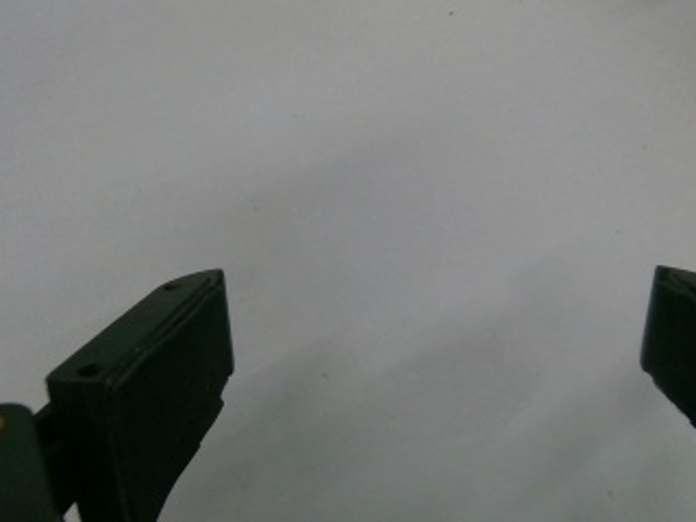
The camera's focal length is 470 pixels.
[request] Check which of pixel (594, 429) and pixel (557, 172) is farther from the camera.
(A) pixel (594, 429) (B) pixel (557, 172)
[reply] B
[request] Check which of pixel (103, 105) and pixel (207, 379) is farther from the camera.
(A) pixel (103, 105) (B) pixel (207, 379)
[reply] A
[request] Check which of pixel (433, 268) and pixel (262, 33) is farther from the camera.
(A) pixel (433, 268) (B) pixel (262, 33)
[reply] B
[request] Using depth, how far is pixel (594, 429) from pixel (557, 172)?
(A) 83 millimeters (B) 234 millimeters (C) 394 millimeters (D) 139 millimeters
[reply] A
[request] what depth is pixel (177, 72) at
(A) 58 millimeters (B) 33 millimeters (C) 104 millimeters (D) 186 millimeters
[reply] D
